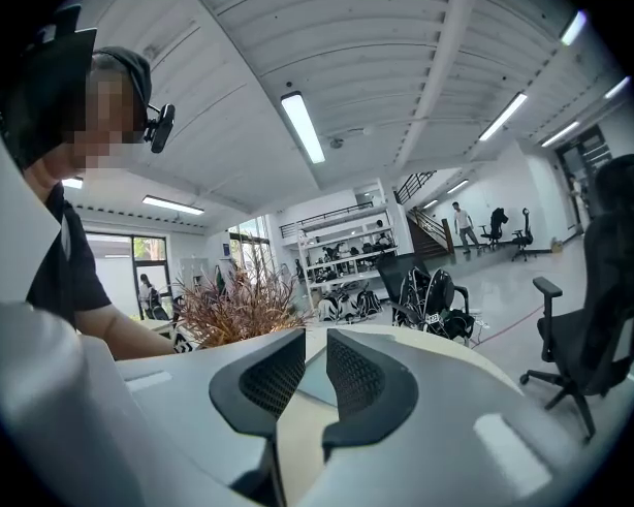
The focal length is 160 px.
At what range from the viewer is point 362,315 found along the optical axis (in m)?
2.442

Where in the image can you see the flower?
(238, 308)

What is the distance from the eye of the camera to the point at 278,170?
2.658m

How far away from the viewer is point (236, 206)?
338.9cm

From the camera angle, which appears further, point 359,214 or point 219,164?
point 359,214

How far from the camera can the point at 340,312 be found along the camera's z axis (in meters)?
2.592

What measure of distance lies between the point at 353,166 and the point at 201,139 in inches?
110.83

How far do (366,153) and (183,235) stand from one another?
499.0cm

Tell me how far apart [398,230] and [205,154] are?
11.966ft

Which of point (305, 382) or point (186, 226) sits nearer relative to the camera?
point (305, 382)

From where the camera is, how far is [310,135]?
5.066 ft

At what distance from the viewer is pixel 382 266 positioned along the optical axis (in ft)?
4.218

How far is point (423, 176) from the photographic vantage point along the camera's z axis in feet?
15.164

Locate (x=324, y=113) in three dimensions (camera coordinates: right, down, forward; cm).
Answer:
(10.1, -179.3, 157.5)

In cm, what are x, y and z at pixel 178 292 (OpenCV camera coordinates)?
(-347.2, 98.7, 304.6)

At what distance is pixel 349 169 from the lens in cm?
315.3

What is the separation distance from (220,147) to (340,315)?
3209 millimetres

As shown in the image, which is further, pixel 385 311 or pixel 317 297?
pixel 317 297
